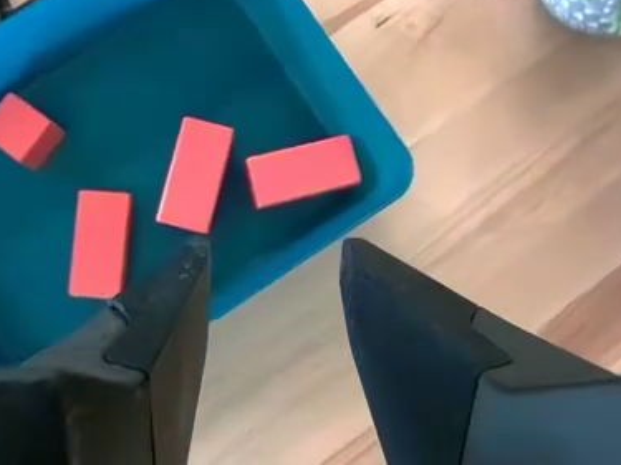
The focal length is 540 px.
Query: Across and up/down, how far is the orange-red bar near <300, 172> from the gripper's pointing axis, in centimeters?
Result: Move the gripper 2.6 centimeters right and 4.8 centimeters down.
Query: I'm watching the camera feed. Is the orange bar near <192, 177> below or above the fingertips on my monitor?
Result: The orange bar near <192, 177> appears above the fingertips in the image.
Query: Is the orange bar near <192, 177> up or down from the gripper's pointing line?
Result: To aim directly at the orange bar near <192, 177>, the end effector must shift, in its own frame, down.
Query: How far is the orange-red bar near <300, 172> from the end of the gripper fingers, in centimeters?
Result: 19.6 centimeters away.
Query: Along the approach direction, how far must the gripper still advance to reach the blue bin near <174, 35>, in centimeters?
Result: 25.3 centimeters along the approach axis.
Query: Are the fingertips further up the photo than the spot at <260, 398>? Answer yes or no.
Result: Yes.
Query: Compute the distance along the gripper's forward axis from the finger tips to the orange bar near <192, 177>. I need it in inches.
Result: Roughly 7.2 inches ahead of the tips.
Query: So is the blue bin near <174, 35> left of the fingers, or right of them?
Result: The blue bin near <174, 35>? left.
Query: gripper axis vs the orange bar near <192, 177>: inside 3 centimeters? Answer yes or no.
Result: no
